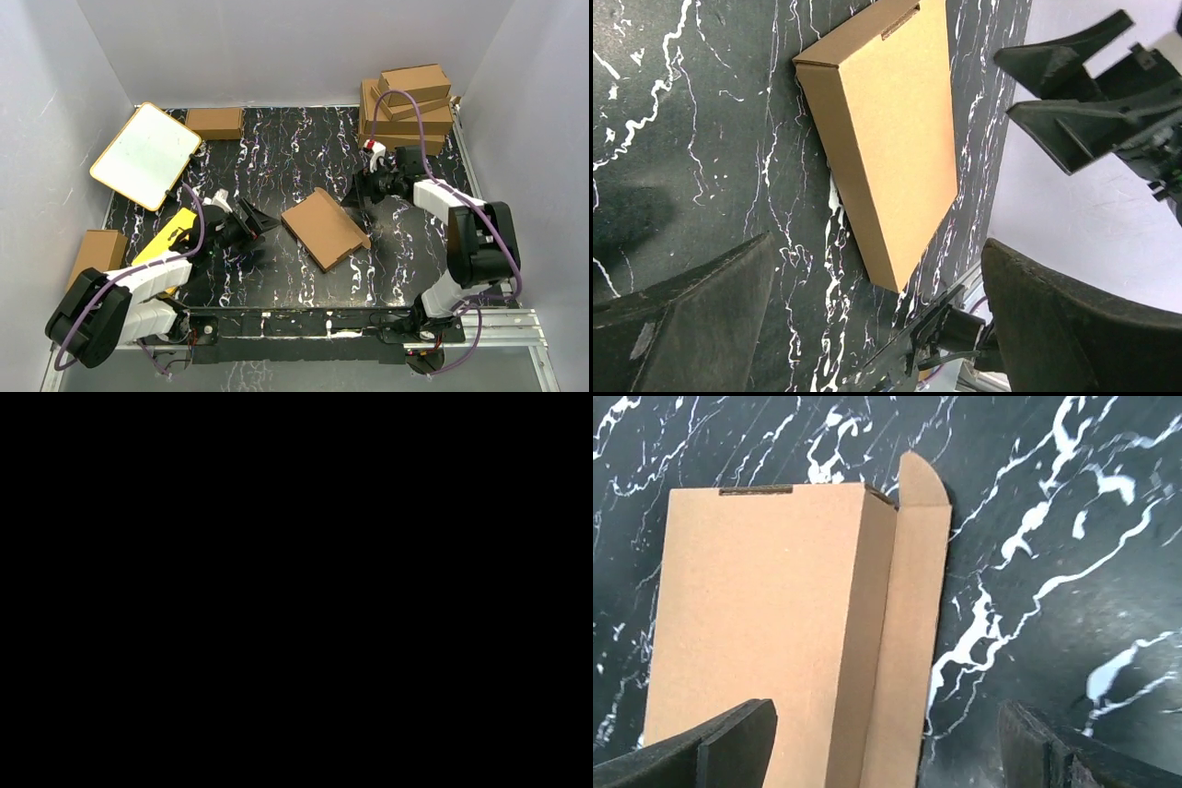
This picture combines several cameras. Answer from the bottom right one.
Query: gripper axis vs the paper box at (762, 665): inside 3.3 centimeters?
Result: Nope.
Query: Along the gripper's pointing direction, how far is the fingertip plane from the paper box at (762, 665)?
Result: 5.4 centimeters.
